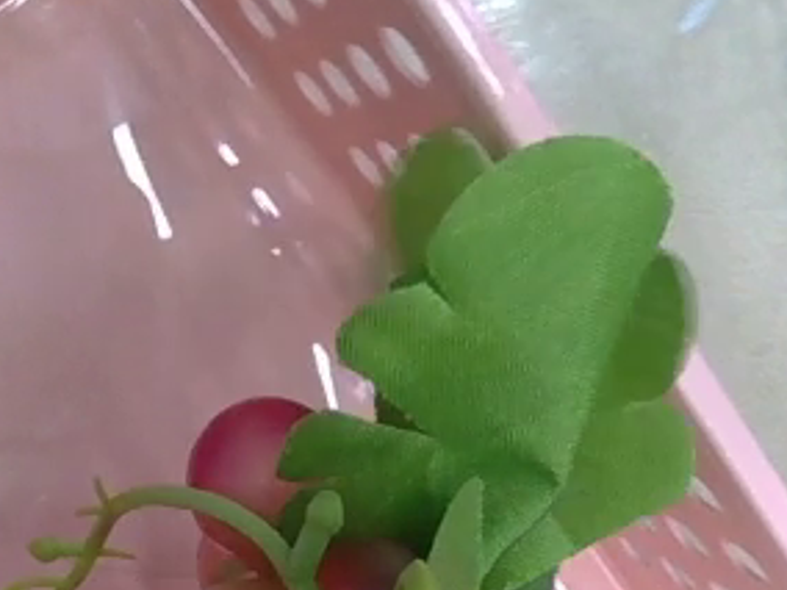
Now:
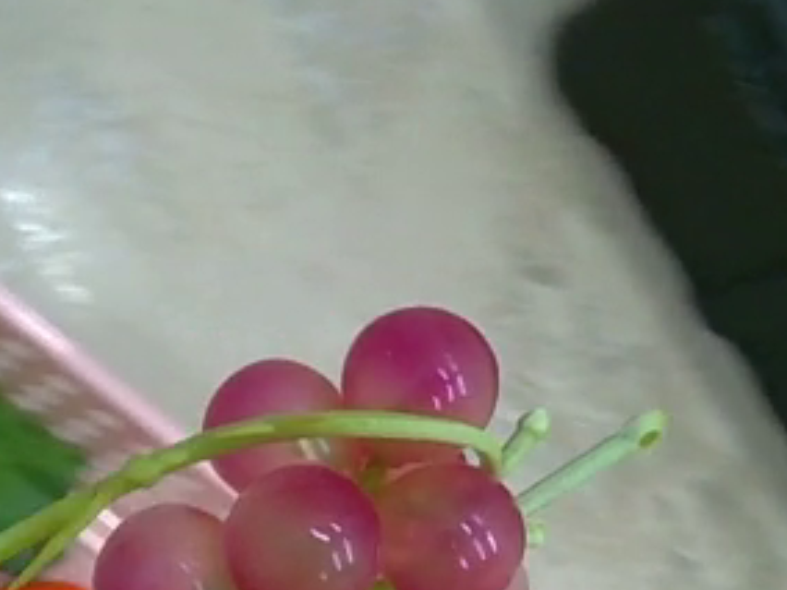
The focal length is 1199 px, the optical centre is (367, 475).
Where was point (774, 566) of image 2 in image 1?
out of view
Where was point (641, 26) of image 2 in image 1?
out of view
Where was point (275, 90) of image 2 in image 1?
out of view
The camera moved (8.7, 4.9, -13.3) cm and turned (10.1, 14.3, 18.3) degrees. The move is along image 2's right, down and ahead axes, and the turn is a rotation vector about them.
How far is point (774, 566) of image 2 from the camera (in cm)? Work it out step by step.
Same point in image 1: out of view, so can't triangulate
Depth by eye ≈ 54.8 cm
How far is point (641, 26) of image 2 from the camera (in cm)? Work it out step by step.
Same point in image 1: out of view, so can't triangulate
Depth by eye ≈ 44.0 cm
